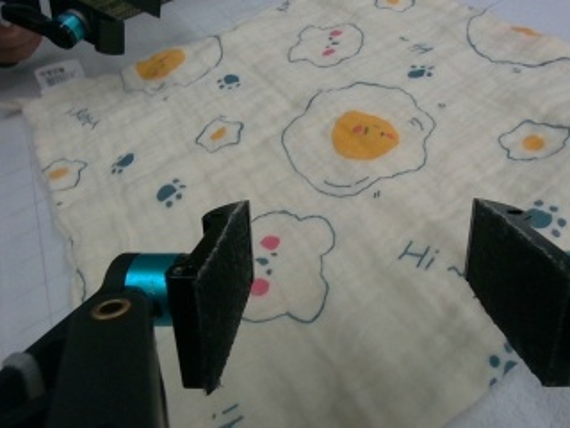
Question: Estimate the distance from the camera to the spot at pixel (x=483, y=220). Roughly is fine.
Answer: About 0.09 metres from the camera.

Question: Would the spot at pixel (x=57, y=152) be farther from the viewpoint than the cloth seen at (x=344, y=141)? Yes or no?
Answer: Yes

